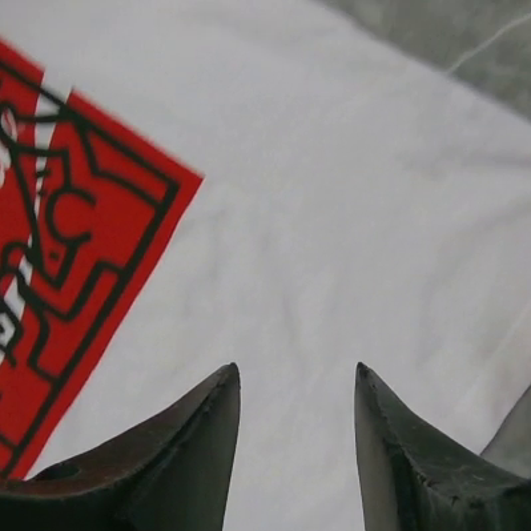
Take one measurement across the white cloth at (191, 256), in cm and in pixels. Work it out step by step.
Actual span ≈ 33.5 cm
Edge pixels: (38, 459), (361, 33)
Apparent span = sqrt((361 - 38)^2 + (459 - 33)^2) = 535 px
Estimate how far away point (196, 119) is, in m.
0.31
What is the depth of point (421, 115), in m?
0.28
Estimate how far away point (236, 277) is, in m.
0.31
